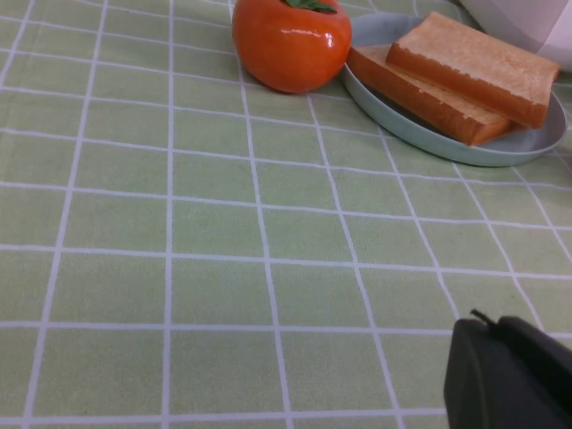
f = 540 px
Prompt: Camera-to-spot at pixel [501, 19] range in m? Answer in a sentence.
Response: The depth is 0.486m.

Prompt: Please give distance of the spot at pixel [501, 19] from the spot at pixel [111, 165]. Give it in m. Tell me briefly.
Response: 0.380m or so.

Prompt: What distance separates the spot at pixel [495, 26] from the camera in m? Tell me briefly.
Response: Roughly 0.493m.

